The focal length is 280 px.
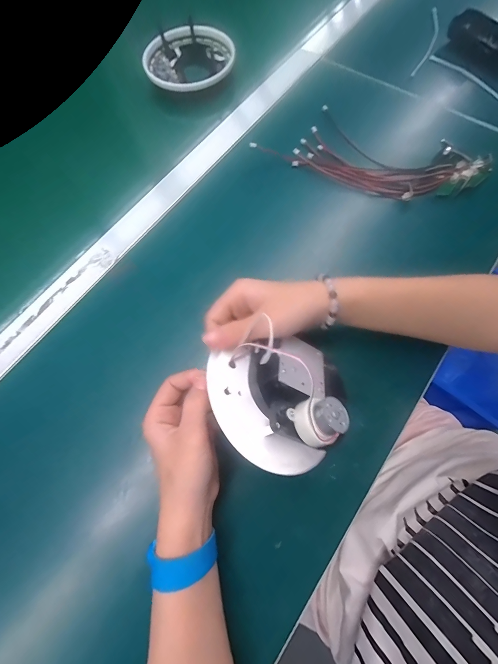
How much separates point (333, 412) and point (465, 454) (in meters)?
0.26

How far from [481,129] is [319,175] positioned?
225 mm

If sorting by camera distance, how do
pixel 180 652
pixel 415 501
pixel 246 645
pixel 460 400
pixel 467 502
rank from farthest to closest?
pixel 460 400
pixel 415 501
pixel 467 502
pixel 246 645
pixel 180 652

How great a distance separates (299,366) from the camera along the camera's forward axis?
0.709 ft

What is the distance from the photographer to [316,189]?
37.5cm

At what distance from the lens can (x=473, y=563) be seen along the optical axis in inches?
8.59

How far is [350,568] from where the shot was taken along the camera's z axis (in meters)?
0.31

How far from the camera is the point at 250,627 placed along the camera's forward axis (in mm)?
216

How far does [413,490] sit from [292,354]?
9.22 inches

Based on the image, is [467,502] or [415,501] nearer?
[467,502]

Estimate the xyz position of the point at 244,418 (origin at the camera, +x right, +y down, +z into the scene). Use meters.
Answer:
(-0.004, 0.061, 0.199)

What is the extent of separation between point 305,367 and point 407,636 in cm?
20.2

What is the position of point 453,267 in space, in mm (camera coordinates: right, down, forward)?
(268, -84, 366)

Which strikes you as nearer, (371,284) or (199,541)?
(199,541)

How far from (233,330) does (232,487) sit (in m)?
0.15

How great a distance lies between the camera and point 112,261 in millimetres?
327

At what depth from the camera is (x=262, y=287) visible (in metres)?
0.22

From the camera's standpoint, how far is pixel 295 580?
23.2 cm

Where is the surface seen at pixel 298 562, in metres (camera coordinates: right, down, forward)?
(0.042, 0.195, 0.237)

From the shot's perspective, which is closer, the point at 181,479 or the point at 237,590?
the point at 181,479

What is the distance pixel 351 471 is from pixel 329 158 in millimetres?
369

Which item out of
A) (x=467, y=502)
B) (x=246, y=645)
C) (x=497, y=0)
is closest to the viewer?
(x=246, y=645)

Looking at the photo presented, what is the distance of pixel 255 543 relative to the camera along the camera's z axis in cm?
24.0
